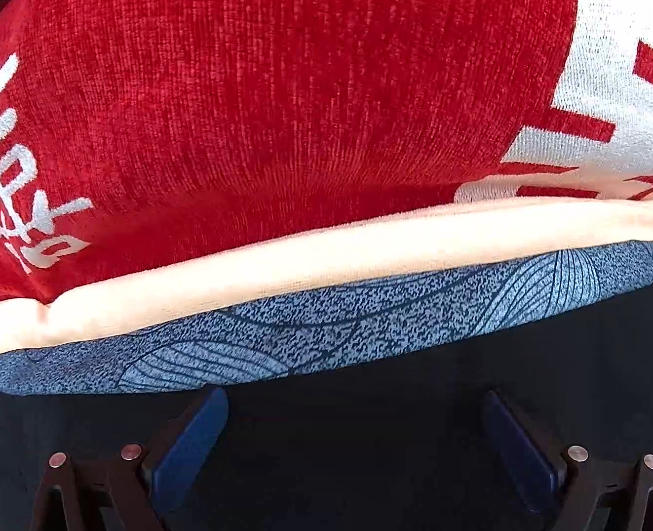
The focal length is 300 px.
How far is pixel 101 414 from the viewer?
0.123 m

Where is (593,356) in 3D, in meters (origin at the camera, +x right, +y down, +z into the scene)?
(0.126, 0.040, 0.099)

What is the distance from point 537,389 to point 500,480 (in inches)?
1.66

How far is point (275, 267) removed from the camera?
0.465 ft

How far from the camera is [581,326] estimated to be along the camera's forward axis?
10.7 centimetres

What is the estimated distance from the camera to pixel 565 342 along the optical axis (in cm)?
10.6

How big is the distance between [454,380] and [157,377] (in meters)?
0.139

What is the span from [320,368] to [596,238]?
6.80 inches

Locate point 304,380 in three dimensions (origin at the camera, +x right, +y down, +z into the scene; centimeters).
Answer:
(-0.9, 4.7, 11.9)

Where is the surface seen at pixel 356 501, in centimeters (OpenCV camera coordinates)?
(1.0, 9.0, 9.1)

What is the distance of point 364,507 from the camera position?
8.9 cm

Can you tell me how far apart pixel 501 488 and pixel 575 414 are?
4.8cm

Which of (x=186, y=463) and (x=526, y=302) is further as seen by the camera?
(x=526, y=302)

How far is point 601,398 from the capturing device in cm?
8.8

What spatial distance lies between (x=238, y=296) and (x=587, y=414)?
0.578ft

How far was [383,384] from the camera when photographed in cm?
11.4

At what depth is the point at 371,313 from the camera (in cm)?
12.6

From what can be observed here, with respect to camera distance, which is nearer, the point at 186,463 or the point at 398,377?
the point at 186,463

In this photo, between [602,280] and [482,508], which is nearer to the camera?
[482,508]

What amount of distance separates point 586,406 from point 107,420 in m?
0.245

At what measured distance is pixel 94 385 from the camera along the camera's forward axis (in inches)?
5.10
